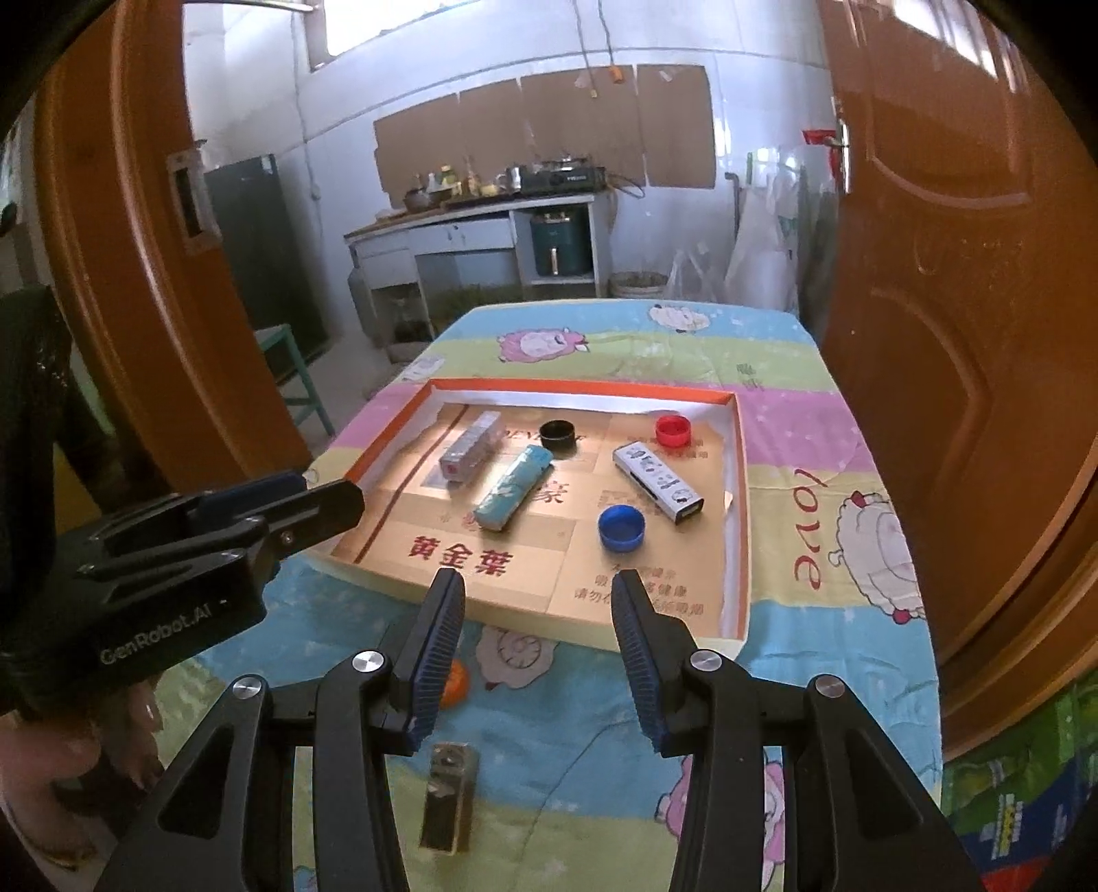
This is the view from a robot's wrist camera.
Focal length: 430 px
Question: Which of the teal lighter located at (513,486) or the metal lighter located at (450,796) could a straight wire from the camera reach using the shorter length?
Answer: the metal lighter

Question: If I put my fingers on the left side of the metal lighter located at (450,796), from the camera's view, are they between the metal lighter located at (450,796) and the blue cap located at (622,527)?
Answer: no

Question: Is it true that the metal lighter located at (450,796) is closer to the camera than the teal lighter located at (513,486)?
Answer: yes

